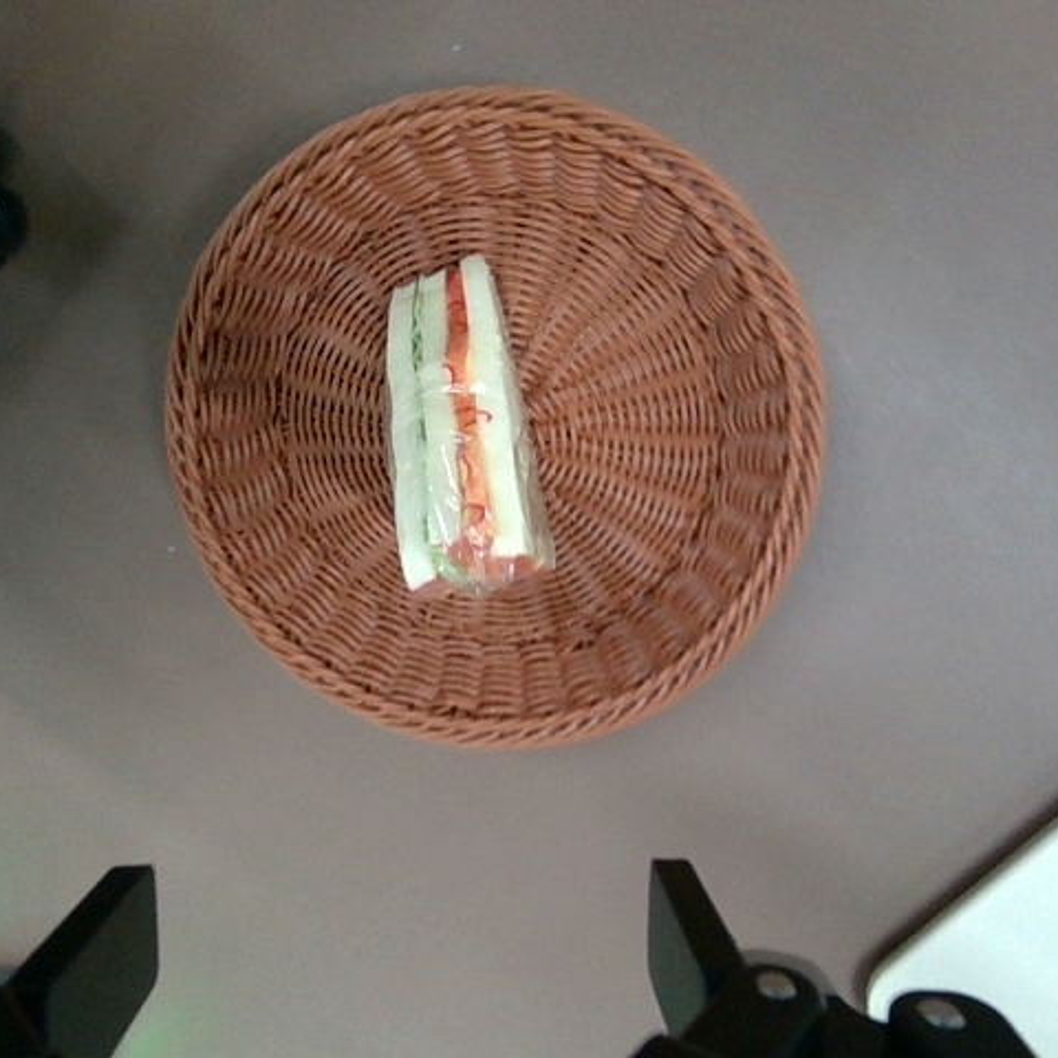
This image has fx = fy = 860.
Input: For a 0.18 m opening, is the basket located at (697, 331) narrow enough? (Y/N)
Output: N
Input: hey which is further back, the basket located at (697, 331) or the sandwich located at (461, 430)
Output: the basket
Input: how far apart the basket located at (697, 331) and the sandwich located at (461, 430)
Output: 13.6 cm
